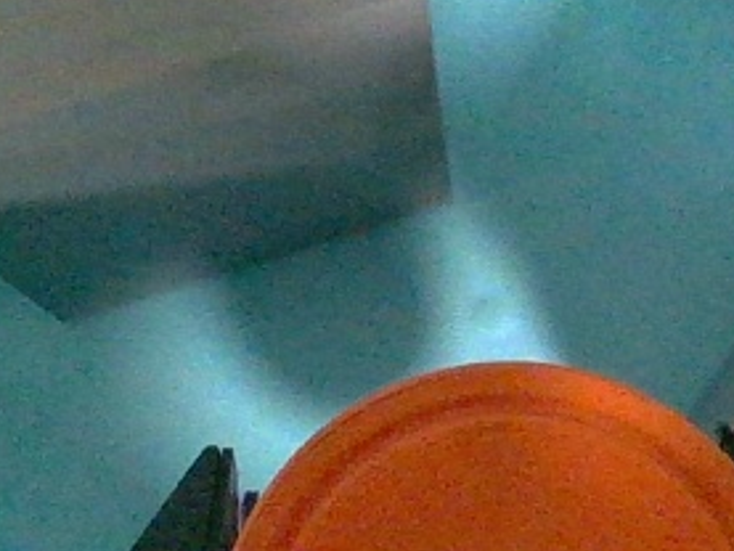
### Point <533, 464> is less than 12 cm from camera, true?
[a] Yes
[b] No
a

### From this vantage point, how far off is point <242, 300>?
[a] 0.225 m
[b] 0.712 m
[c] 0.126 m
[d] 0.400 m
a

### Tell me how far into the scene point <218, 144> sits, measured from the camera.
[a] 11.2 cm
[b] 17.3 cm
b

